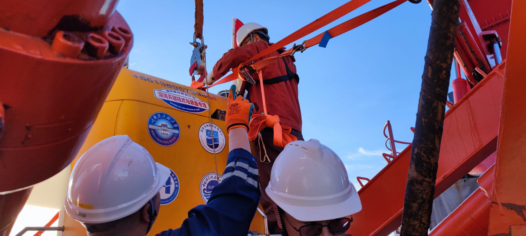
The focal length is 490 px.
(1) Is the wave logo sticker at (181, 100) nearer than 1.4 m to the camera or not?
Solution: No
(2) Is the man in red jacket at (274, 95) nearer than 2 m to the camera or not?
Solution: No
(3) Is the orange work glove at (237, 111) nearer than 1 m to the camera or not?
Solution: No
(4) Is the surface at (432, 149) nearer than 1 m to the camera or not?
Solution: No
